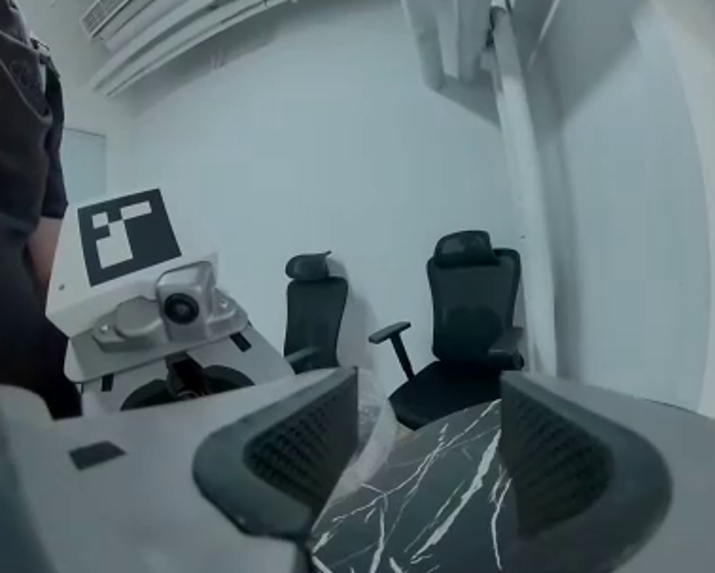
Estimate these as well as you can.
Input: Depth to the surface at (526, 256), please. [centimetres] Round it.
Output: I'd estimate 98 cm.
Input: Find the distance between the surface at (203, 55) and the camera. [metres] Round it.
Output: I'd estimate 1.80 m.
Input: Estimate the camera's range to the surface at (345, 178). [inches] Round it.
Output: About 61 in.
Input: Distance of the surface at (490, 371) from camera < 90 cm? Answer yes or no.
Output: no
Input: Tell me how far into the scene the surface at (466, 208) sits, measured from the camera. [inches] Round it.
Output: The surface at (466, 208) sits about 54 in away.
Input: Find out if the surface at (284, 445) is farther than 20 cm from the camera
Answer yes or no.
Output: no
